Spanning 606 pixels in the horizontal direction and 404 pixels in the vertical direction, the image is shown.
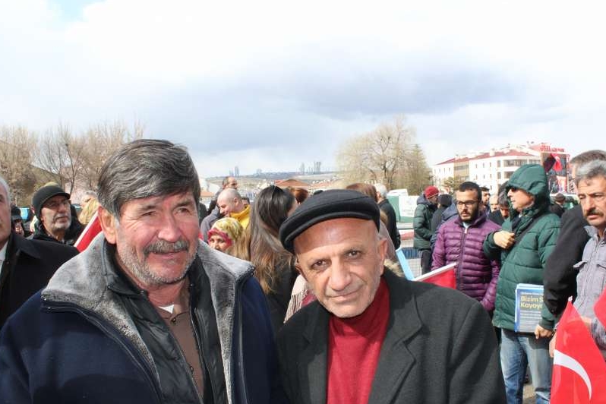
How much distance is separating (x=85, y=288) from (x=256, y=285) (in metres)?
0.75

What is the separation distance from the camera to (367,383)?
5.67 ft

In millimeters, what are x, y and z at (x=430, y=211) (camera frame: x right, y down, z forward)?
(2427, 181, 9588)

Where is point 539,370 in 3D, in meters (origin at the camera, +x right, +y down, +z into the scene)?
(1.89, 1.35, 4.03)

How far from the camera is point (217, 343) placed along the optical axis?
191cm

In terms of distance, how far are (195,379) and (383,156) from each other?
207ft

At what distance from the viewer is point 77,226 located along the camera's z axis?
5.98 meters

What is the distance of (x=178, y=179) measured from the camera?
183cm

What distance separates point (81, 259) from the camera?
5.92 ft

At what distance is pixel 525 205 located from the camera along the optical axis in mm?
4200

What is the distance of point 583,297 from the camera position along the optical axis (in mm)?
3349

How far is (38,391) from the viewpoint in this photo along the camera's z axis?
155cm

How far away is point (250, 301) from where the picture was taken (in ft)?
6.83

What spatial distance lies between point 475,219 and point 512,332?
125 cm

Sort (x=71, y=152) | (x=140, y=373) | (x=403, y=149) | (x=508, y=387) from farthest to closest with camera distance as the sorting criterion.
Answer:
(x=403, y=149)
(x=71, y=152)
(x=508, y=387)
(x=140, y=373)

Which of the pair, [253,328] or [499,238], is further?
[499,238]

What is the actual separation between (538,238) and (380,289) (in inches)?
109

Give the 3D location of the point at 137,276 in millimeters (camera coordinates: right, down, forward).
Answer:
(-609, 272, 1848)

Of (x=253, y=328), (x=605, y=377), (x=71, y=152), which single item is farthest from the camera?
(x=71, y=152)

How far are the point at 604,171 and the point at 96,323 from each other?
3.27 metres

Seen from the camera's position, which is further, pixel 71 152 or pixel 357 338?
pixel 71 152

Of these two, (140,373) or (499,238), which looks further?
(499,238)

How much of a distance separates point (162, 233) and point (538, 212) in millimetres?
3435
